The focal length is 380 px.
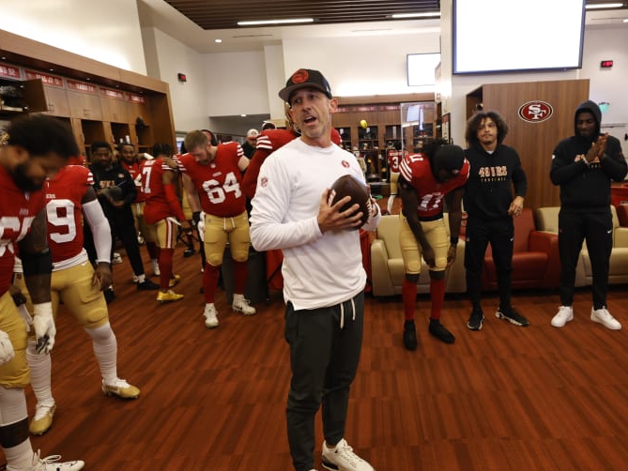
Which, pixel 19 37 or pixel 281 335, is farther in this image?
pixel 19 37

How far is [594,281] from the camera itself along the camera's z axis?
2.92 meters

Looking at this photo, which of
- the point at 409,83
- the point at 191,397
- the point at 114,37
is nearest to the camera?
the point at 191,397

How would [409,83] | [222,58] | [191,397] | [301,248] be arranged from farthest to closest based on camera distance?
1. [222,58]
2. [409,83]
3. [191,397]
4. [301,248]

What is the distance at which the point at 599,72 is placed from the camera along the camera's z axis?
34.2 feet

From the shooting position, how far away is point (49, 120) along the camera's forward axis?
4.90 feet

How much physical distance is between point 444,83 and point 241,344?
14.2ft

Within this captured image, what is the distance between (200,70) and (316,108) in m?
14.0

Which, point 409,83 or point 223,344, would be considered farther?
point 409,83

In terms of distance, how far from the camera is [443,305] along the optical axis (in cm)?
367

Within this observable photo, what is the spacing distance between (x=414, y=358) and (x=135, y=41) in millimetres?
9754

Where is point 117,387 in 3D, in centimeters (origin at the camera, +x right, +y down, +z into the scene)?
(-121, 96, 273)

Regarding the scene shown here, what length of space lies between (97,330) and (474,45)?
15.3 ft

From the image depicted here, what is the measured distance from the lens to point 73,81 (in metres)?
7.74

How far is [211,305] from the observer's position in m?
3.80

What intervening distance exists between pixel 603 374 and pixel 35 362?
3.49 metres

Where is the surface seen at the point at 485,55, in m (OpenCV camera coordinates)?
(2.14, -2.23, 4.29)

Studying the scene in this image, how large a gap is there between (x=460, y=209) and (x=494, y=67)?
246 centimetres

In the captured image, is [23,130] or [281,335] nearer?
[23,130]

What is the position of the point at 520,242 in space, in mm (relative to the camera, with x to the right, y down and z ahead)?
(2290, 76, 3845)

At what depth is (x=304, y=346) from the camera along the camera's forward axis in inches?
58.4

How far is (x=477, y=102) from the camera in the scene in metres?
4.57

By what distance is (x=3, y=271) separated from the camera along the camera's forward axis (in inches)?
68.9
